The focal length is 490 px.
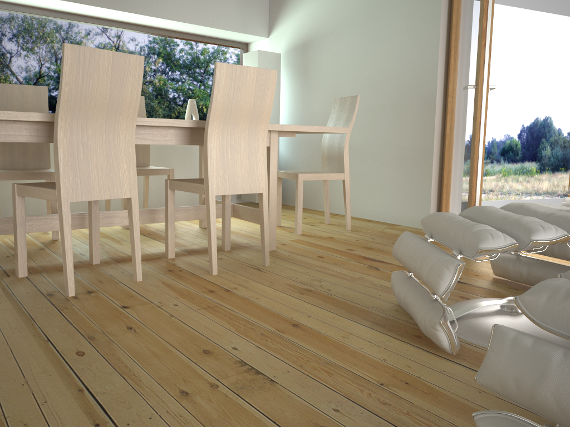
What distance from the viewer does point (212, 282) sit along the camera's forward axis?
2.28 m

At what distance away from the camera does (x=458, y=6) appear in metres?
3.53

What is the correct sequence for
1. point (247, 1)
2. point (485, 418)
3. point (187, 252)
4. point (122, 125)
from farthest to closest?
point (247, 1) → point (187, 252) → point (122, 125) → point (485, 418)

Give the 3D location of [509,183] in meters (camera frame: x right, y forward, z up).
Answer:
(9.64, 21.18, 0.67)

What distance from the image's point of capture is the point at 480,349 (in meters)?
1.59

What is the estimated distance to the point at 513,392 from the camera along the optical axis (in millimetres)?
876

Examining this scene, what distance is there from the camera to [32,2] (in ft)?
13.6

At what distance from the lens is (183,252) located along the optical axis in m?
2.90

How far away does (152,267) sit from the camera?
253 centimetres

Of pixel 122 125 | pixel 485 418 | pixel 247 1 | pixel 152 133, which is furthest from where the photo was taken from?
pixel 247 1

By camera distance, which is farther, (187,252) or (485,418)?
(187,252)

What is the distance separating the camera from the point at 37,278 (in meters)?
2.29

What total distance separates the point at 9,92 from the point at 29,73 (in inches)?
43.6

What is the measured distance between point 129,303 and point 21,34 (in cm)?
341

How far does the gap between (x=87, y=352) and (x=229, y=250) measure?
150 centimetres

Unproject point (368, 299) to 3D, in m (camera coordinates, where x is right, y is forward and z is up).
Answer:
(0.35, 2.07, -0.43)

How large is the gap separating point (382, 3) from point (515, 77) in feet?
62.6

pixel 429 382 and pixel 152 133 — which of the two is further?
pixel 152 133

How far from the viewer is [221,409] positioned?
1.20 meters

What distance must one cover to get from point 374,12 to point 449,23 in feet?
2.27

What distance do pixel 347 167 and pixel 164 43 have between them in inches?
103

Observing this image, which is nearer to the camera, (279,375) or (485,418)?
(485,418)

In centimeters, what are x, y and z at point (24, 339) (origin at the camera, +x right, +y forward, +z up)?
(-84, 159, -46)
